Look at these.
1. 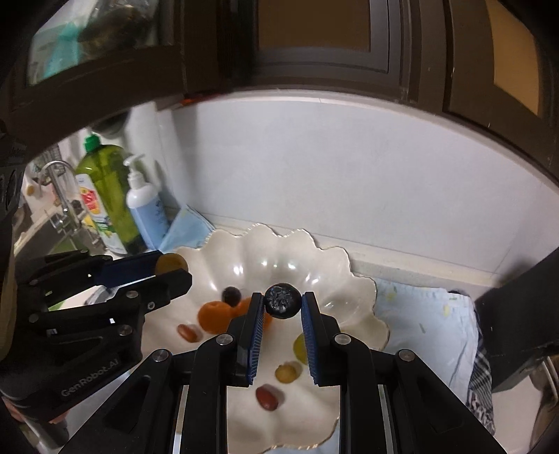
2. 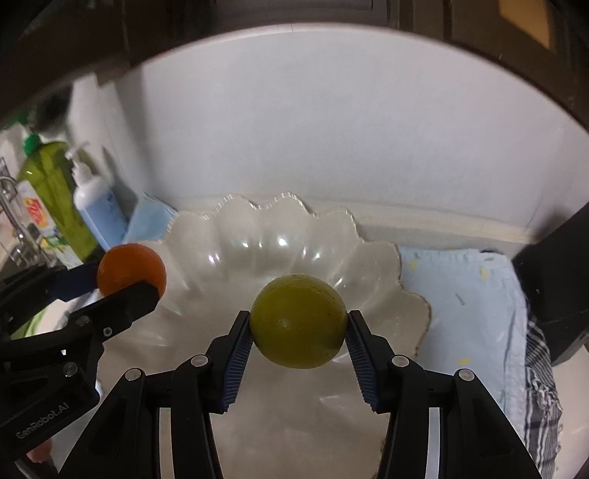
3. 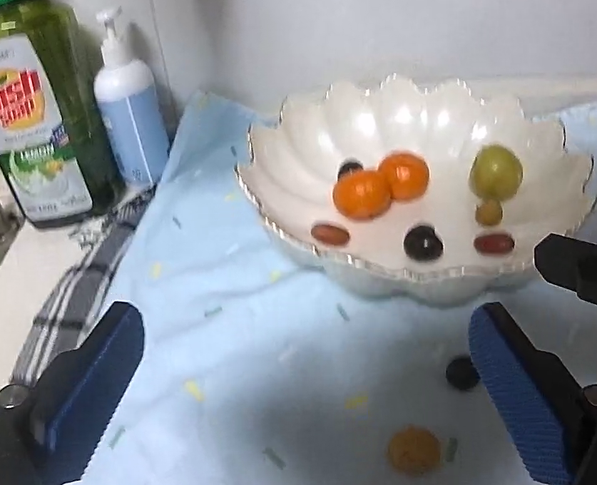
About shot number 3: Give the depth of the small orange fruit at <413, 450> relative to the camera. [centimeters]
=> 20.5
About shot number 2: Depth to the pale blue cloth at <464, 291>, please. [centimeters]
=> 21.1
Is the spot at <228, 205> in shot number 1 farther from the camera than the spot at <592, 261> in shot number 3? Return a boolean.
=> True
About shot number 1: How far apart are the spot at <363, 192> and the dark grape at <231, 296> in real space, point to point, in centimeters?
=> 21.4
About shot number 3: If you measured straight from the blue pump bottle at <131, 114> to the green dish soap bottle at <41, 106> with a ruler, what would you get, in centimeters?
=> 8.8
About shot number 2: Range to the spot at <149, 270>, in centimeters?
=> 11.4
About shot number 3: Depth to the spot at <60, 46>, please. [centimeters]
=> 30.7
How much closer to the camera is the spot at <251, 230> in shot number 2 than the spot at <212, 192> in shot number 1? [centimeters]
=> 6.8
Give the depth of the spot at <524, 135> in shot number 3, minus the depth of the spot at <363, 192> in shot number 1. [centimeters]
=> 11.5
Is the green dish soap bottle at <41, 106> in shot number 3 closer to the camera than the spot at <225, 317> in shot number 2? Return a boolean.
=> False
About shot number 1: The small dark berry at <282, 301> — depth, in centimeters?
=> 11.8
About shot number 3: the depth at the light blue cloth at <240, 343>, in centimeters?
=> 28.5
